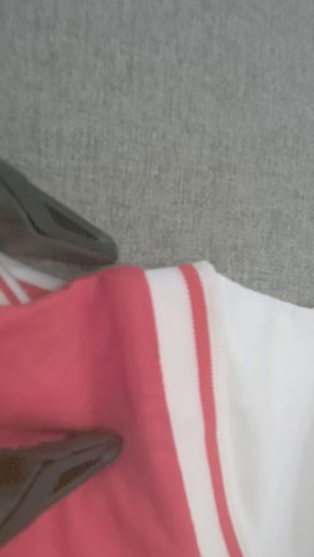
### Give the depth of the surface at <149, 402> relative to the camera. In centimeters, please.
9.5 centimetres

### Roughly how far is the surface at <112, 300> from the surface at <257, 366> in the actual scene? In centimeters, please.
4.5 centimetres

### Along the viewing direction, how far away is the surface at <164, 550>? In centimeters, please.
9.2 centimetres

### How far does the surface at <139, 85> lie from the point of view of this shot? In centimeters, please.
11.0 centimetres

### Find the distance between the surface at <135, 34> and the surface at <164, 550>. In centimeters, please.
12.3 centimetres

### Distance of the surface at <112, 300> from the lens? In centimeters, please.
9.6 centimetres

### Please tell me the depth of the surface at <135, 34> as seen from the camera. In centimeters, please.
11.0 centimetres

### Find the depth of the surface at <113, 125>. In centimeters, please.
10.5 centimetres

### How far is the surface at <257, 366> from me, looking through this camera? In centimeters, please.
11.4 centimetres

